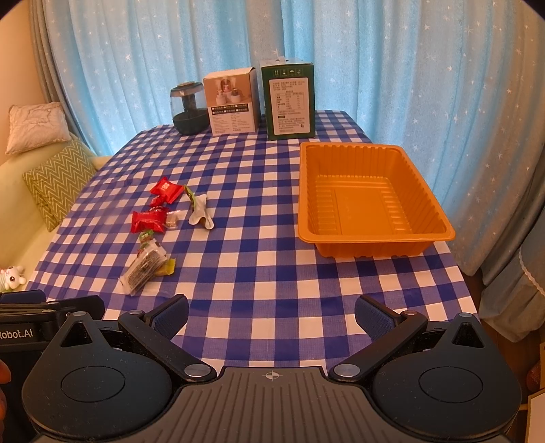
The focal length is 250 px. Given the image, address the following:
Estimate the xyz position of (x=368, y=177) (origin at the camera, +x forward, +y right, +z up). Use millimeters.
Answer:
(493, 201, 121)

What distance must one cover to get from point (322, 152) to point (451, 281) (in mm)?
336

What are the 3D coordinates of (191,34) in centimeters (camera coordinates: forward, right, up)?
(73.5, -31.4, 79.1)

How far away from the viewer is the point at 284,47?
697mm

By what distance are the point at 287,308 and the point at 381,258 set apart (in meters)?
0.155

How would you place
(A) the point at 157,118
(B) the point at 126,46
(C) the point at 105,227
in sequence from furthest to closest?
(A) the point at 157,118 > (B) the point at 126,46 > (C) the point at 105,227

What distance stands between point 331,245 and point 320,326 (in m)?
0.106

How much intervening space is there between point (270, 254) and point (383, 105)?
30.72 inches

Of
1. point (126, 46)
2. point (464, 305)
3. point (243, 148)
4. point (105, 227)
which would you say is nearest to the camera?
point (464, 305)

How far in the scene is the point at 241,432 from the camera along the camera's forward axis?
0.124 feet

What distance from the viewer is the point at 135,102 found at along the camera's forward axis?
1.005 metres

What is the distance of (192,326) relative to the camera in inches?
11.65

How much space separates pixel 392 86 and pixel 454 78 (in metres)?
0.244

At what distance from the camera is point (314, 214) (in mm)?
383

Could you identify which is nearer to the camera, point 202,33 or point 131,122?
point 202,33

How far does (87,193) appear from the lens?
558 millimetres

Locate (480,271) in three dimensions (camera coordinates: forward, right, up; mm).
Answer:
(1089, 1199, -205)

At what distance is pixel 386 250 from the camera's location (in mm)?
330

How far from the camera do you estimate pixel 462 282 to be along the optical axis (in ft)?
0.965

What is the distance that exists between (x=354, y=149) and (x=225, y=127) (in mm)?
404

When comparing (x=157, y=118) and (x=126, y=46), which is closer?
(x=126, y=46)

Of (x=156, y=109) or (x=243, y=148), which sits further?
(x=156, y=109)

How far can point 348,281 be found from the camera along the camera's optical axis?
326 millimetres
